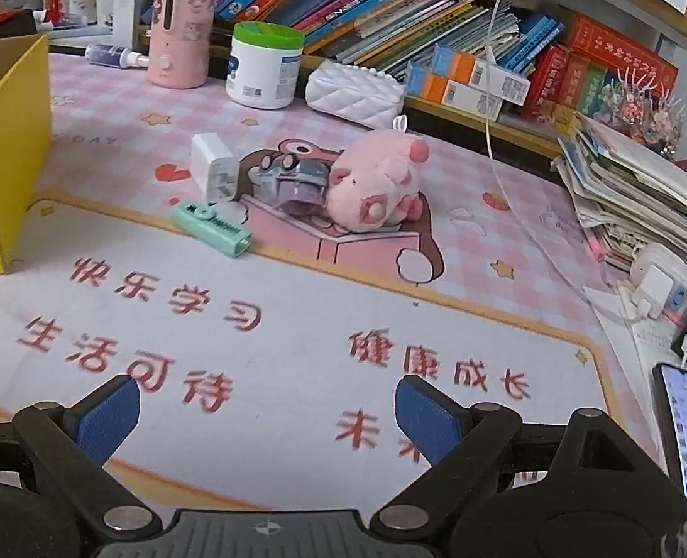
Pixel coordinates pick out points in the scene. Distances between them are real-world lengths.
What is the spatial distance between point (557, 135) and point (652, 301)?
1.242 feet

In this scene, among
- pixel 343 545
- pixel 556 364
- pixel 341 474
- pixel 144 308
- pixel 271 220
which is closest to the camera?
pixel 343 545

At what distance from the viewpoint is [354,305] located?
1.130ft

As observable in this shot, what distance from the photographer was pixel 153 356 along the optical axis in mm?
263

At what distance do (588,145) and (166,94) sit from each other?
0.56 meters

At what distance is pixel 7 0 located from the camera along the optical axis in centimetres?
66.6

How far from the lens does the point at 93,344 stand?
25.5 centimetres

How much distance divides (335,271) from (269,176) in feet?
0.34

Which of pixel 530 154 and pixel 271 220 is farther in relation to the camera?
pixel 530 154

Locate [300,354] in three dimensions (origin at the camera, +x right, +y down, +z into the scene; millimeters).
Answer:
(-27, 48, 298)

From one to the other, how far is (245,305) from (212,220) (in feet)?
0.27

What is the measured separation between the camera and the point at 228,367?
0.27 meters

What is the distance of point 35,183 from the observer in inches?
13.85

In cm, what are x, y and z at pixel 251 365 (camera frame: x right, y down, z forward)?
(-5.5, 5.3, 28.0)

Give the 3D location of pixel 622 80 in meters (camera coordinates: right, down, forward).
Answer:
(0.459, -0.304, 0.604)

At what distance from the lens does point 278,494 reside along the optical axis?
223 mm

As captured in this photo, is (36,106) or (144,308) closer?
(144,308)

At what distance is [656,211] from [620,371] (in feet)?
0.72

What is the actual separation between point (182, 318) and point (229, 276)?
0.05m

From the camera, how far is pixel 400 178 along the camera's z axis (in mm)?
399

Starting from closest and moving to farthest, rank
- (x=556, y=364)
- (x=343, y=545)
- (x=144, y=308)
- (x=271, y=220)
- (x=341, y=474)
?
(x=343, y=545) < (x=341, y=474) < (x=144, y=308) < (x=556, y=364) < (x=271, y=220)

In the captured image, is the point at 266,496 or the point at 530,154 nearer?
the point at 266,496

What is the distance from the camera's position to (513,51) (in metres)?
0.65
